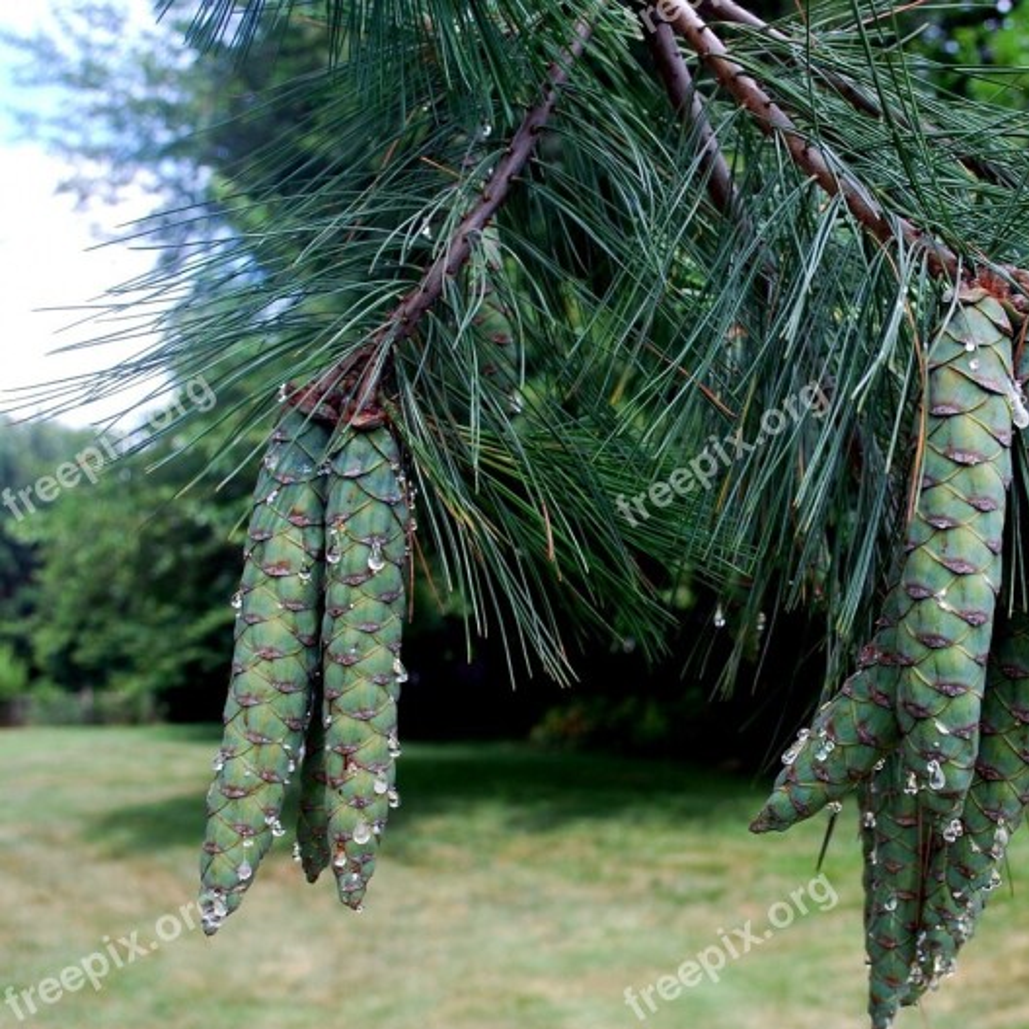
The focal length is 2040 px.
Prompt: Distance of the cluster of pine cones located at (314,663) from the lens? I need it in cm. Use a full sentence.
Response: The depth of the cluster of pine cones located at (314,663) is 59.1 centimetres.

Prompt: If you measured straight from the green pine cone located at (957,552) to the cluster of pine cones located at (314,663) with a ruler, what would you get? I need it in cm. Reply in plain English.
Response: Straight-line distance, the green pine cone located at (957,552) to the cluster of pine cones located at (314,663): 19.9 centimetres.

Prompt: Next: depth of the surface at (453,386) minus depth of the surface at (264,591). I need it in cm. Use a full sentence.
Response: In this image, the surface at (453,386) is behind the surface at (264,591) by roughly 8.8 centimetres.

